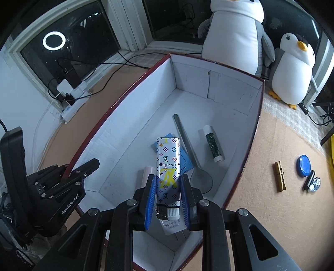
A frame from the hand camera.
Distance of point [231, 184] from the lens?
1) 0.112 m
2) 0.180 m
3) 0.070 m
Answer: 1)
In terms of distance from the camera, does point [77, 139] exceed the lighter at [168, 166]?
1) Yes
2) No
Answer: 1)
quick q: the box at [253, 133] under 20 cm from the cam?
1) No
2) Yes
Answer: 2)
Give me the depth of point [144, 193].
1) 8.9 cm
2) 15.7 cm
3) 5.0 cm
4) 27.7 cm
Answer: 1)
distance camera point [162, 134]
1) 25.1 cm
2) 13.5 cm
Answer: 1)
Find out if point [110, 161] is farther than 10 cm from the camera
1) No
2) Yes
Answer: 2)
